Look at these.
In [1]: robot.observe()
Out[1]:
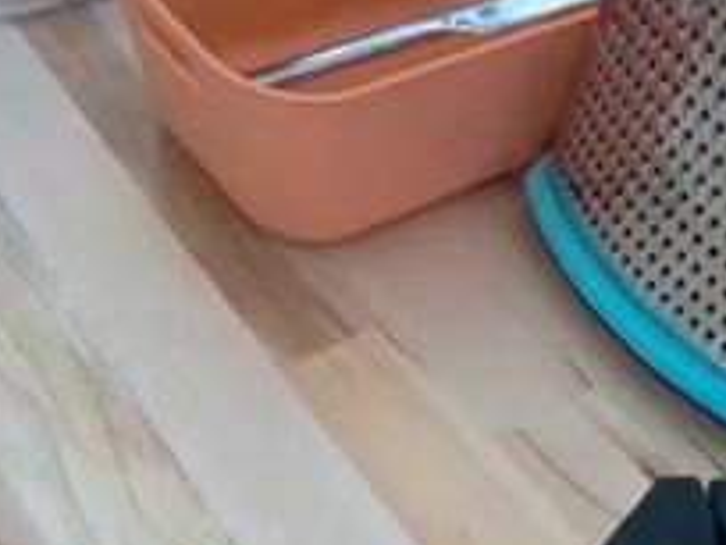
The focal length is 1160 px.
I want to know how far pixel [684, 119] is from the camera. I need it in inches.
13.8
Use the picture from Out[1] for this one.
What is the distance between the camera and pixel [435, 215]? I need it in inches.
18.0
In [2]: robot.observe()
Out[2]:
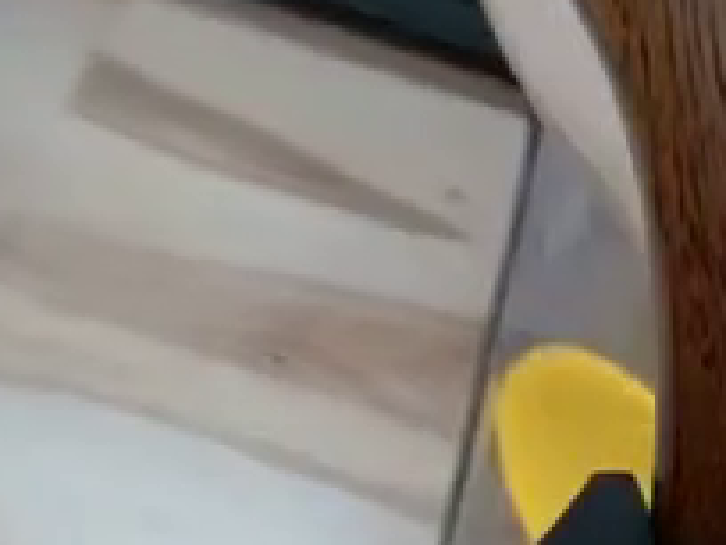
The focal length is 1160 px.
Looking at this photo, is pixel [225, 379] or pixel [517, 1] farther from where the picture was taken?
pixel [225, 379]
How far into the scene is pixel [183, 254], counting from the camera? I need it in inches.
11.4
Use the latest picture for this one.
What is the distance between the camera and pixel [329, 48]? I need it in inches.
12.3
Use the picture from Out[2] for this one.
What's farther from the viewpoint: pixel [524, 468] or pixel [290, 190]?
pixel [290, 190]
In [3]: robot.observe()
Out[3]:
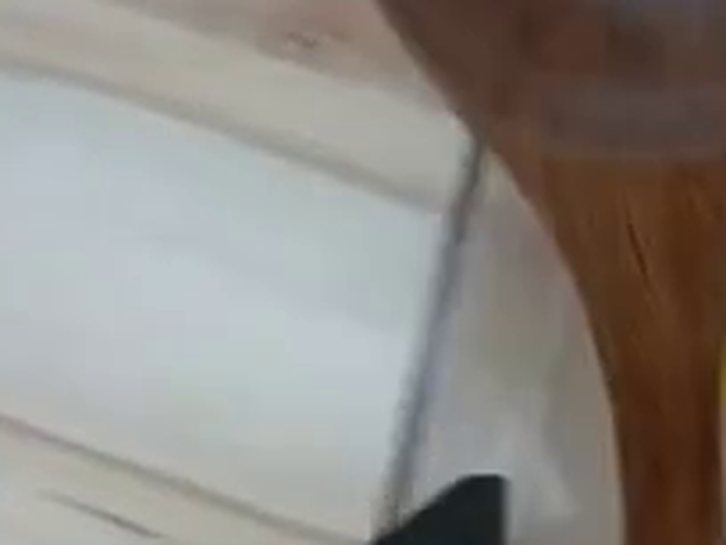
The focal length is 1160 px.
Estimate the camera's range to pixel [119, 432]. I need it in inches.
8.3
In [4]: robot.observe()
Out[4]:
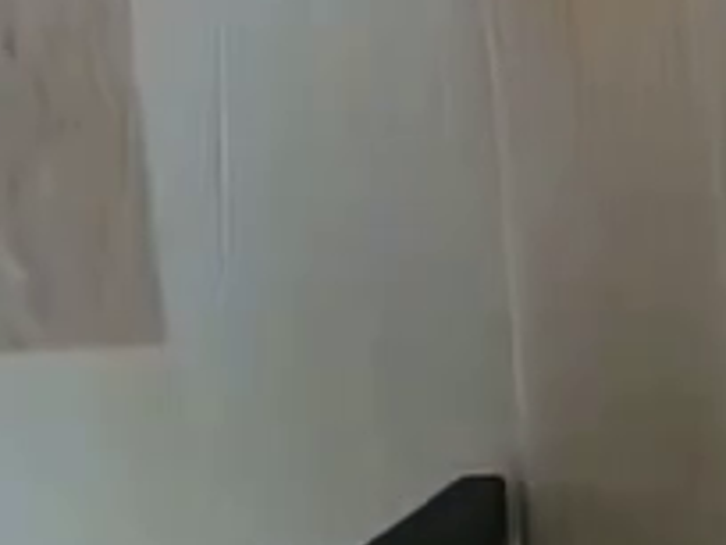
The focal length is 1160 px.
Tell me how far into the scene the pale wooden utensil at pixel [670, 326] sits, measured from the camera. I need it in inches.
3.8
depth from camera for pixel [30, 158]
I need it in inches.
4.3
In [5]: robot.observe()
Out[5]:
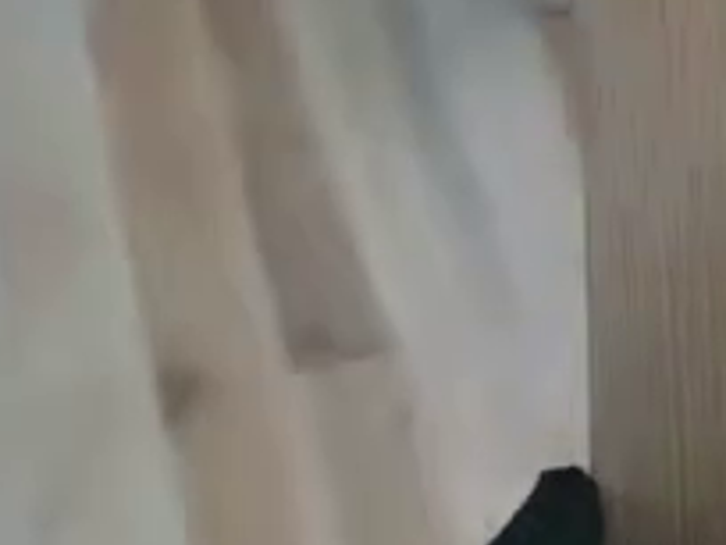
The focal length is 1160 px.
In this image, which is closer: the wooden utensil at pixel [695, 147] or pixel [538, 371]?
wooden utensil at pixel [695, 147]
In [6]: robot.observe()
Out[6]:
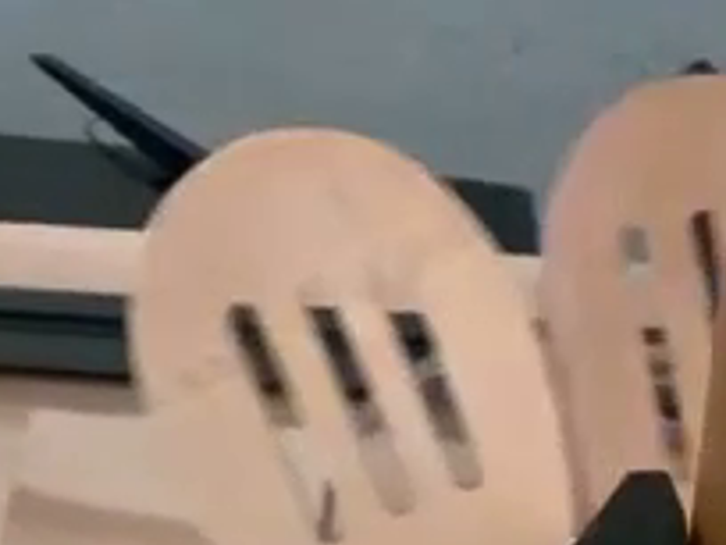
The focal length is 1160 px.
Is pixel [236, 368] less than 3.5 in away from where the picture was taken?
no
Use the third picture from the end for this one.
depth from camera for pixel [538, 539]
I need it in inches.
4.0
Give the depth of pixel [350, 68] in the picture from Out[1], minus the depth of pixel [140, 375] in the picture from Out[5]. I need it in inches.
2.9
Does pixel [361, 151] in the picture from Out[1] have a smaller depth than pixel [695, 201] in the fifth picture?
no
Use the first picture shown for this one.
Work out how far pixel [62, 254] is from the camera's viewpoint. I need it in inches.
17.3
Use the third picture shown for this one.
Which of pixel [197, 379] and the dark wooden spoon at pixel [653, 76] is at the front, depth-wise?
dark wooden spoon at pixel [653, 76]
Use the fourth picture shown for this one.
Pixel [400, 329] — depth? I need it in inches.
4.0
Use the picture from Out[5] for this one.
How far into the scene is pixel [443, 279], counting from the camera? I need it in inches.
17.1
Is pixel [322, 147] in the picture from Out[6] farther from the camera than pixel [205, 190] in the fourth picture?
yes
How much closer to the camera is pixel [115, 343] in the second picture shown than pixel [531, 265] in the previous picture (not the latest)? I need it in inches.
6.2
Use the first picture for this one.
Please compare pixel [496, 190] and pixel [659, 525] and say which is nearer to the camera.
pixel [659, 525]
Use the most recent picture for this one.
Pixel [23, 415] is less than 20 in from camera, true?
yes
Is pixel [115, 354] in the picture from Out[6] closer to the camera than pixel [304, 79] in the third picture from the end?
no
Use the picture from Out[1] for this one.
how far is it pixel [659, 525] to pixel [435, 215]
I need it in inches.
14.6
